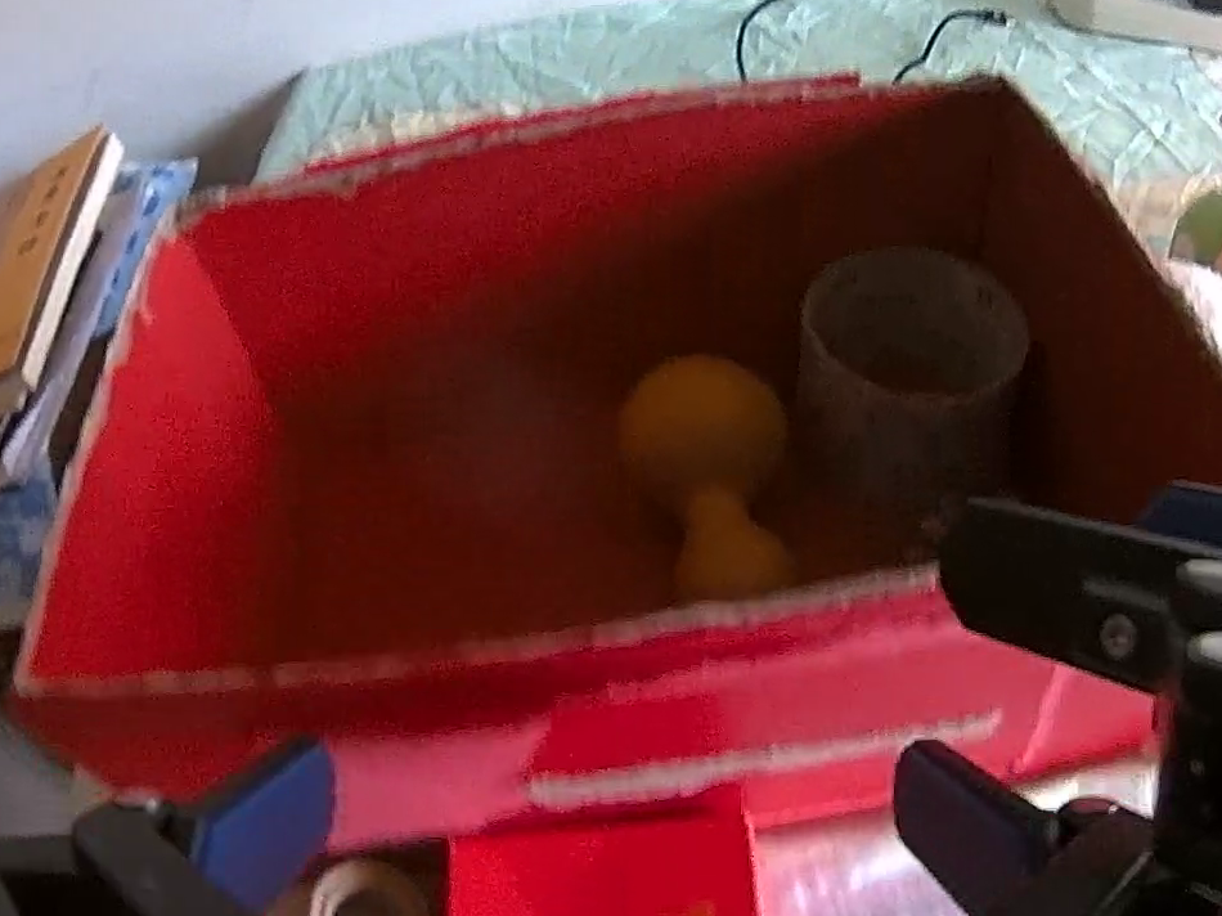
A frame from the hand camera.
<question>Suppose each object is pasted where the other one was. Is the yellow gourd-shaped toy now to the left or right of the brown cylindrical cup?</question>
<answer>Right</answer>
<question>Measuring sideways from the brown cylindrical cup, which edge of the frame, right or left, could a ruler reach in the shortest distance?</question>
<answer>Right</answer>
